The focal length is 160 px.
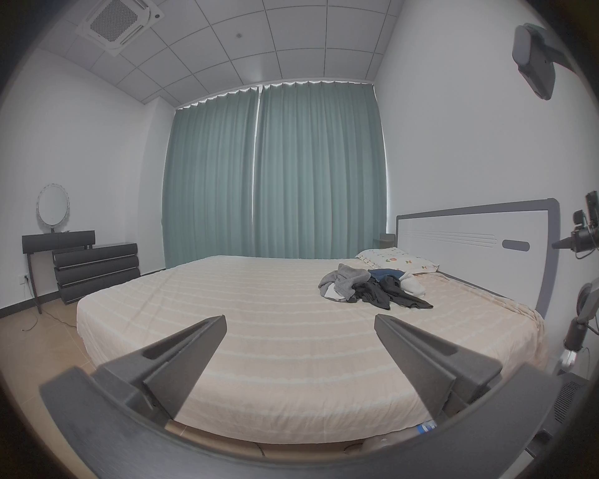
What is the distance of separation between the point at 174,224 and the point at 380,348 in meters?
2.84

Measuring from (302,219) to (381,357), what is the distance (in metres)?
1.73

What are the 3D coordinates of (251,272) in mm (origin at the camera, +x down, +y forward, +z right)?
(232, 1105, -334)

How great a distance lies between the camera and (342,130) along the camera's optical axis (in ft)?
5.95

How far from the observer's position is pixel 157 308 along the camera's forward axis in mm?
485

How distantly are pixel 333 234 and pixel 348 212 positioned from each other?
328mm

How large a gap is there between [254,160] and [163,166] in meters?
1.64

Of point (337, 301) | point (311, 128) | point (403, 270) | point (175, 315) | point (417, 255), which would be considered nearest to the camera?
point (175, 315)

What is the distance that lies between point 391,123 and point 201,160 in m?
2.57

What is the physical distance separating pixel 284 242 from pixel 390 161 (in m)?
1.64

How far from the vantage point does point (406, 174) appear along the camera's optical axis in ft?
4.44

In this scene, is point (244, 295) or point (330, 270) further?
point (330, 270)

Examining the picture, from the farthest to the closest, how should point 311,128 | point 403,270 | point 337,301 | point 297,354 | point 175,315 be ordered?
point 311,128 → point 403,270 → point 337,301 → point 175,315 → point 297,354

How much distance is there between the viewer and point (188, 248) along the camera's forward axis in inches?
84.67

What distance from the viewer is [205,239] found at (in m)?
2.11

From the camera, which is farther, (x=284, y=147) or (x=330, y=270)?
(x=284, y=147)

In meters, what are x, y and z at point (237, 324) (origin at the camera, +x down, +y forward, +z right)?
(0.283, 0.482, -0.205)

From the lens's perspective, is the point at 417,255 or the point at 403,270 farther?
the point at 417,255

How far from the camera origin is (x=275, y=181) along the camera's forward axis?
6.383ft

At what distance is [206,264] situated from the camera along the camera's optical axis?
1.27 metres

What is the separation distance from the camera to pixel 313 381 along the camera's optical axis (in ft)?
0.90

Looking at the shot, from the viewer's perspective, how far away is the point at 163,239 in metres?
2.17

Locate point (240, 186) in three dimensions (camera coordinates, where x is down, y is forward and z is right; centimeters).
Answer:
(-69.4, 198.6, -76.9)
